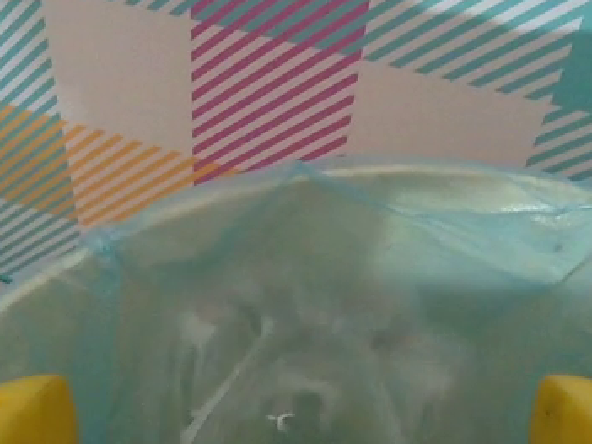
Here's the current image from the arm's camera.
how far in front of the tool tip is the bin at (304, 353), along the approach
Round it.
Roughly 9 centimeters.

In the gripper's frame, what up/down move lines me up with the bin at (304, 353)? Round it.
7 centimeters down.

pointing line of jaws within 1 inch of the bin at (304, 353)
no

